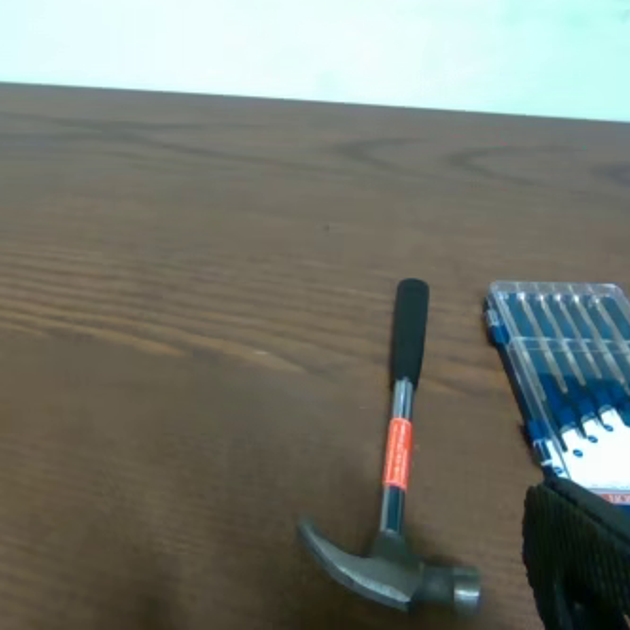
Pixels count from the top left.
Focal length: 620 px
1. Give the lateral move that would center the gripper on the hammer. (Unit: m) Tell me briefly.
Something like 0.056 m to the right.
2. Compute the up-down displacement of the hammer from the gripper's pointing axis in the gripper's frame. (Unit: m) Answer in a sentence.
Move 0.109 m down.
3. If I'm looking through this camera, how far away is the hammer, in m? Answer in a sentence.
It's roughly 0.211 m from the lens.
